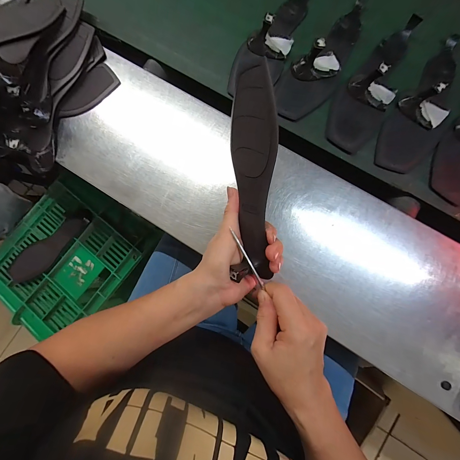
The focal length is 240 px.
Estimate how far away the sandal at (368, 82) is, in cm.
36.3
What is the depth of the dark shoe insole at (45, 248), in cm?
58.1
